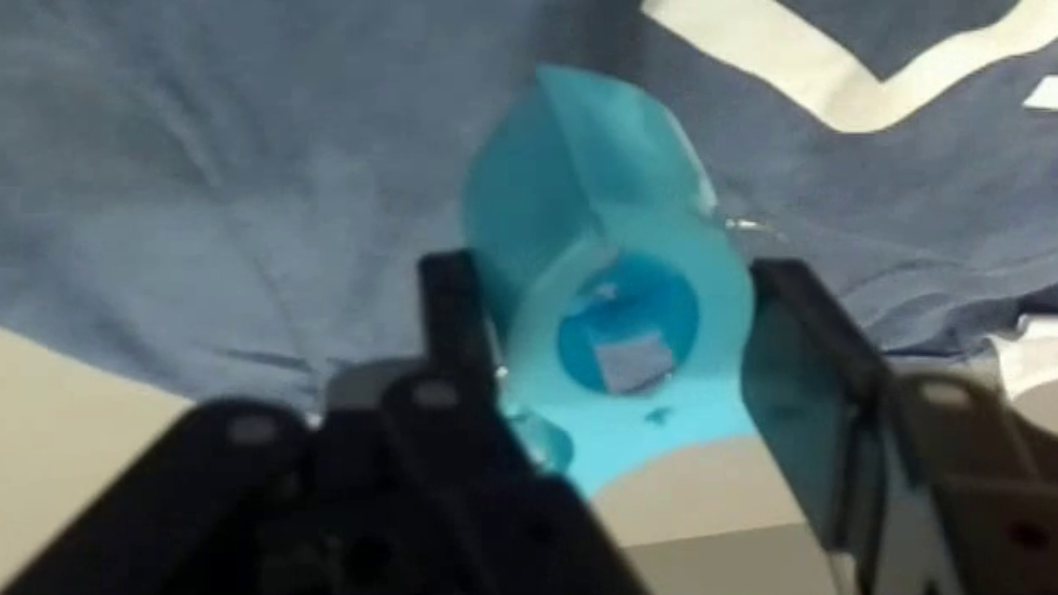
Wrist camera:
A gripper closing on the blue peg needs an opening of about three centimetres.
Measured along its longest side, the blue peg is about five centimetres.
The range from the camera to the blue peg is fifteen centimetres.
